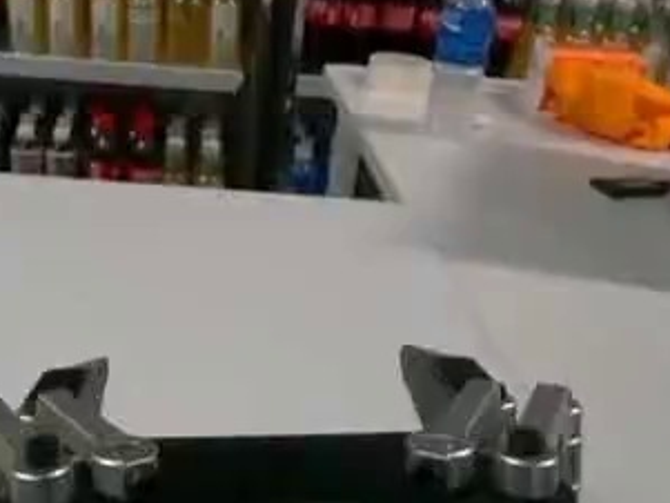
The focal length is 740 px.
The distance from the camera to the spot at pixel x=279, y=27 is 1.23 meters.
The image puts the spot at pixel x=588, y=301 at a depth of 0.60 meters.
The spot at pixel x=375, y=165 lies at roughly 0.84 meters from the camera.
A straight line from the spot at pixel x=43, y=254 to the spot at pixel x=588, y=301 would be 0.42 meters long.
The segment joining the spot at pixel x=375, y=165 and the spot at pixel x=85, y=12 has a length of 0.74 meters.
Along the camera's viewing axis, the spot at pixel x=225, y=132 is 1.52 meters out.
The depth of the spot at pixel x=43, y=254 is 0.53 meters.
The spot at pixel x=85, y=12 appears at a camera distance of 1.27 meters.
